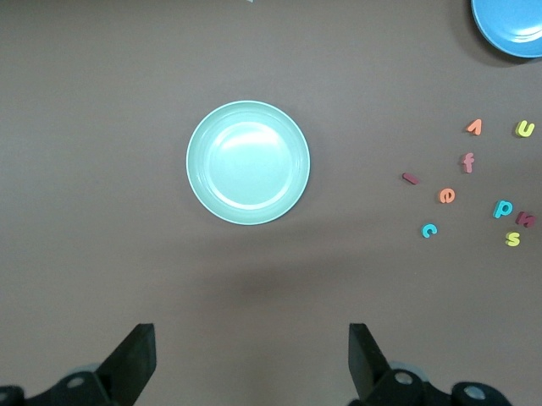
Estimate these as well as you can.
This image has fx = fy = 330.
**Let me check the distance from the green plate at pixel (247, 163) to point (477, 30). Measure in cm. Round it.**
43

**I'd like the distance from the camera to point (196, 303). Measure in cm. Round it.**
58

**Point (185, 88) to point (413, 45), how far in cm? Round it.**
38

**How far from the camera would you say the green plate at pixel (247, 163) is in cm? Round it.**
54

